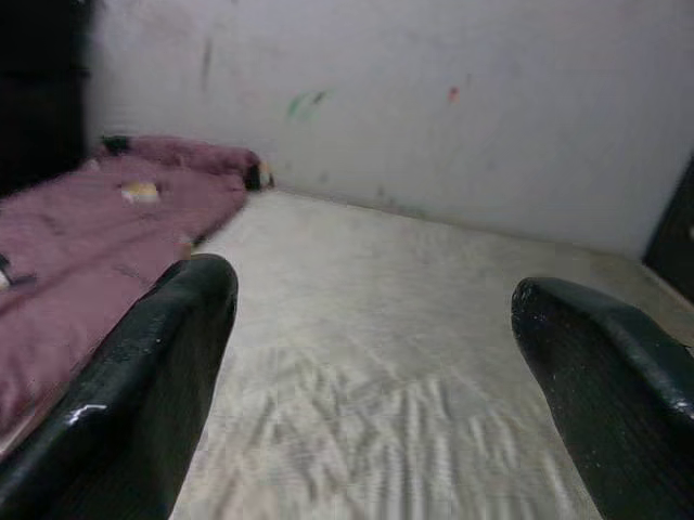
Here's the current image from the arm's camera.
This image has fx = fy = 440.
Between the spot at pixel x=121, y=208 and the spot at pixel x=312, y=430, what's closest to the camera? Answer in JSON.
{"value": "spot at pixel x=312, y=430"}
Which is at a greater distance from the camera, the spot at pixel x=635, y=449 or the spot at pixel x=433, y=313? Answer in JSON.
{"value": "spot at pixel x=433, y=313"}
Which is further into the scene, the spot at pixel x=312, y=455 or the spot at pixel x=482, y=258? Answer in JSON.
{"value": "spot at pixel x=482, y=258"}
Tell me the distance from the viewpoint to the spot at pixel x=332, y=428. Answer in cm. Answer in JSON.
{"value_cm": 56.7}
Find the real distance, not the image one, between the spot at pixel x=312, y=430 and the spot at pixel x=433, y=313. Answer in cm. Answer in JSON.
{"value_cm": 38.0}
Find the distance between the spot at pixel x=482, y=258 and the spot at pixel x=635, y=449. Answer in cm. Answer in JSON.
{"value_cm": 111.4}
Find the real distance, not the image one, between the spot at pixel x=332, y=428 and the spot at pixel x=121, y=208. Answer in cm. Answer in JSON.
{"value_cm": 71.9}
